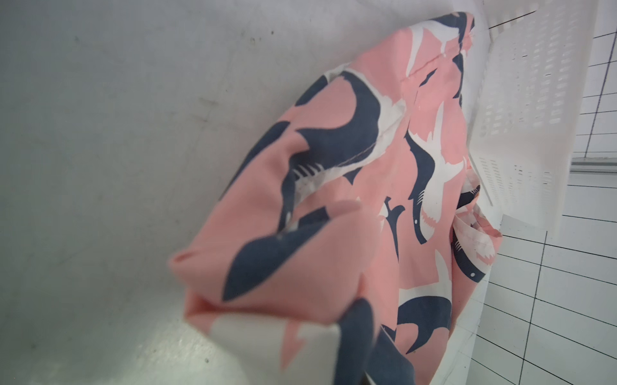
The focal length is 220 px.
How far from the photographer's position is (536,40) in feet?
0.907

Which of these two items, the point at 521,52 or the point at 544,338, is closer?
the point at 521,52

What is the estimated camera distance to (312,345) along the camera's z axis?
0.052 m

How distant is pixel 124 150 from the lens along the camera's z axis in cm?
7.7

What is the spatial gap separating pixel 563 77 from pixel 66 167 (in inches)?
16.19

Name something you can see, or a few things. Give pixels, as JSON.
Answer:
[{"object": "shorts", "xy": [334, 206]}, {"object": "white mesh basket", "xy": [534, 99]}]

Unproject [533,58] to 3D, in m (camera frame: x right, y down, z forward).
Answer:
(0.280, -0.159, 0.273)

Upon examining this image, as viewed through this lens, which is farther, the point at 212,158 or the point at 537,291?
the point at 537,291

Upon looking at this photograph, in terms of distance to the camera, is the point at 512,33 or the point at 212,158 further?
the point at 512,33

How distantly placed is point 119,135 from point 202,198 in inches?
1.38

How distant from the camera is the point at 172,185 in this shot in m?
0.088

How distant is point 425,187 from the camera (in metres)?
0.208

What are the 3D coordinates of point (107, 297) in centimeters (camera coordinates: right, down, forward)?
(-7.5, 3.6, 7.9)

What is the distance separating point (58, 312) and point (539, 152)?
0.387 metres

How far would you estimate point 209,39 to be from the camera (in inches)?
3.52

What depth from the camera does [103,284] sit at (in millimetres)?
78

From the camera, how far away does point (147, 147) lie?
0.266 feet

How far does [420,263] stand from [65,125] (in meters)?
0.249
